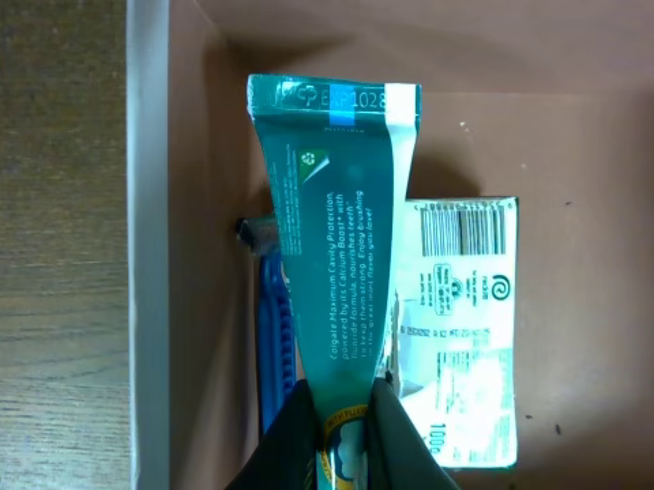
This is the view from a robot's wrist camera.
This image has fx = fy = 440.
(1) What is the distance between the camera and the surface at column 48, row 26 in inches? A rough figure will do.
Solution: About 7 inches
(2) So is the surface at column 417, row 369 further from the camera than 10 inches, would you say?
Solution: No
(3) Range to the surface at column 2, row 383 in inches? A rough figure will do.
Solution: About 7 inches
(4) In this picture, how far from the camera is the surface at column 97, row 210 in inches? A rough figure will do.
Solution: About 7 inches
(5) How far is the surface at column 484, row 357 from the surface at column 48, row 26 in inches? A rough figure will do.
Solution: About 8 inches
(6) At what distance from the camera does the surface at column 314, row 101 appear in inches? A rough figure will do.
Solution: About 3 inches
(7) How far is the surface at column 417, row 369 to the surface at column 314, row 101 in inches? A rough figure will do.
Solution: About 3 inches
